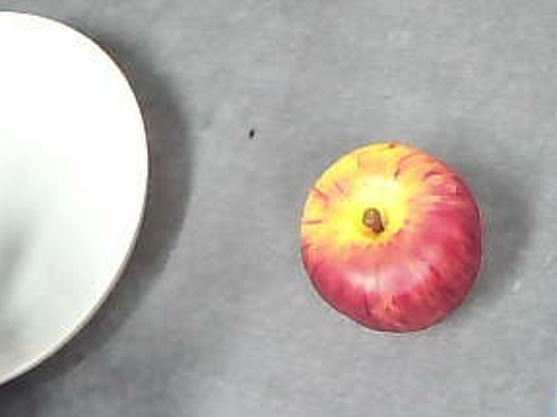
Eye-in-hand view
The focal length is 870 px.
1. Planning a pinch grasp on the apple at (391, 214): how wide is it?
Around 67mm across.
